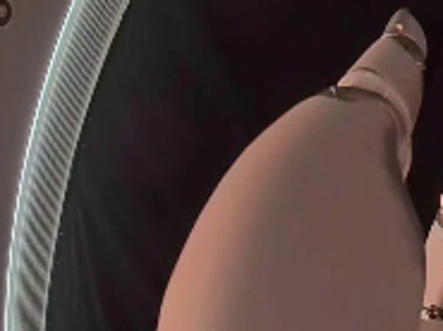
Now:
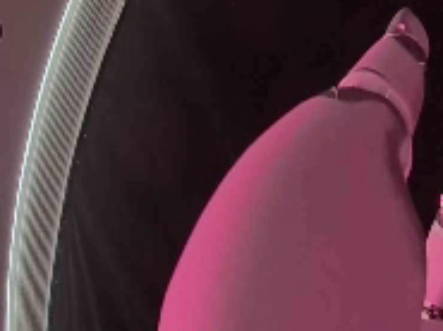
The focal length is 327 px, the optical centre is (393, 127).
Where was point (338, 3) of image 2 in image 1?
[347, 2]
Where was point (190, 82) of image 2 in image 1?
[198, 72]
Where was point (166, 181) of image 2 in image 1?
[171, 168]
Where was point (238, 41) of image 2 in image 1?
[246, 34]
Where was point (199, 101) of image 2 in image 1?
[207, 91]
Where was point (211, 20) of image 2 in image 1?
[221, 11]
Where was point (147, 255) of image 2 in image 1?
[150, 240]
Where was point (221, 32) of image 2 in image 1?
[230, 24]
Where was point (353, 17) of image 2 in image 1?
[361, 17]
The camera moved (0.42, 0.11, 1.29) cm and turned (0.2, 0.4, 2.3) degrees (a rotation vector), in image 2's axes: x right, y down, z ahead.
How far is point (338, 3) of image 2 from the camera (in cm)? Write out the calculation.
Match in image 1: (347, 2)
Lens distortion: too large to triangulate
Depth by eye ≈ 69.2 cm
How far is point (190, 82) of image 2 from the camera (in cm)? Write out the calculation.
Match in image 1: (198, 72)
Lens distortion: too large to triangulate
Depth by eye ≈ 76.5 cm
